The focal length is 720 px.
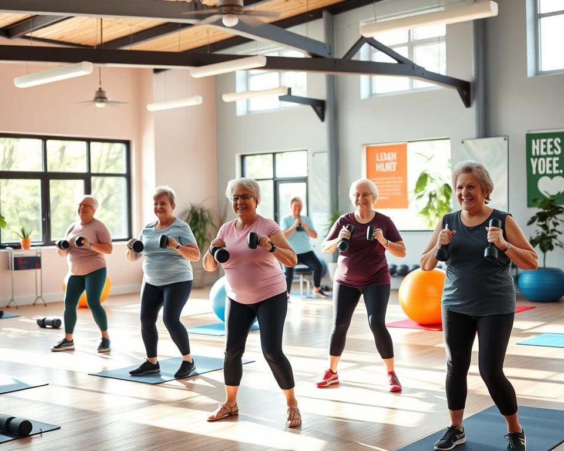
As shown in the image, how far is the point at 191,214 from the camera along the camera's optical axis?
11727 mm

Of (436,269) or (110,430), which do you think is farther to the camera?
(436,269)

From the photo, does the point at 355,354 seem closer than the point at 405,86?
Yes

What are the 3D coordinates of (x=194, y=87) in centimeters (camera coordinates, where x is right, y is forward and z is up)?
(-147, 1202, 232)

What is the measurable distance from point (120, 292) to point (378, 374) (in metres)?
6.96

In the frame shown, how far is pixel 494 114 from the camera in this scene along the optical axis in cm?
938

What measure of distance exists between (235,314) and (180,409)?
0.84 metres

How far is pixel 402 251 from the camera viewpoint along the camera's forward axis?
4.34 meters

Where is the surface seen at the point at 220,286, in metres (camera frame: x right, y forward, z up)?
(-0.61, 7.14, -0.61)

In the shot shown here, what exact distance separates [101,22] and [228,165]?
377cm

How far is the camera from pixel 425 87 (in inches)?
395

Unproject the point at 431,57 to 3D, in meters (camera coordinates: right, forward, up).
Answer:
(2.08, 9.97, 2.34)

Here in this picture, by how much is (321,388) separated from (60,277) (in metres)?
6.79

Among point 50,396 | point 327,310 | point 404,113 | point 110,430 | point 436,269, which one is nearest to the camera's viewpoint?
point 110,430

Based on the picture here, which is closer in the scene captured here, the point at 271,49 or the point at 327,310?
the point at 327,310

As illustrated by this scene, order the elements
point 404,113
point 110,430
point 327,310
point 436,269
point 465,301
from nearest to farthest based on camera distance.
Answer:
point 465,301, point 110,430, point 436,269, point 327,310, point 404,113

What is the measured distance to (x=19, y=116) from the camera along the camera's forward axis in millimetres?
9992

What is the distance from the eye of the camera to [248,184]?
371 centimetres

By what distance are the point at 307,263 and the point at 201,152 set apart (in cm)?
357

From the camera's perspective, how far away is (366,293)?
4.44 m

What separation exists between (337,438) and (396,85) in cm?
760

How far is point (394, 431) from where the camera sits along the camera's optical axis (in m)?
3.64

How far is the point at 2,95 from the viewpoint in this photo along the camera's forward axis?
386 inches
